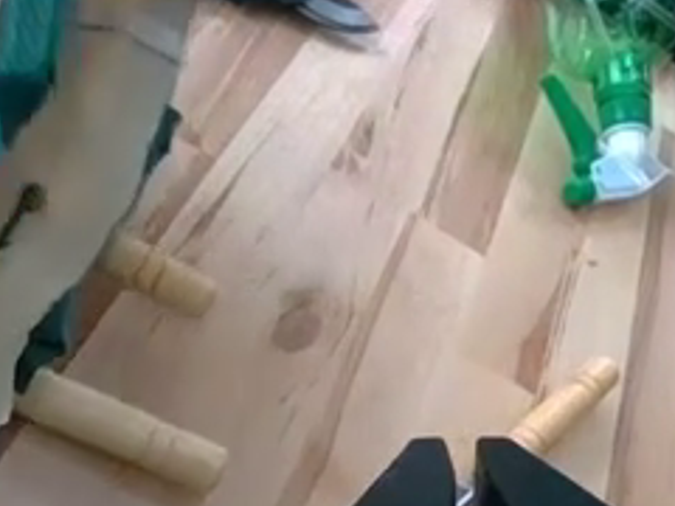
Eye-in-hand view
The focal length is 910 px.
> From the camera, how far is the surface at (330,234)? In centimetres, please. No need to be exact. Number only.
42
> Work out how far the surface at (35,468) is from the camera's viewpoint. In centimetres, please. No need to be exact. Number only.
30
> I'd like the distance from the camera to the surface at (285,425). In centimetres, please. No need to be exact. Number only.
35
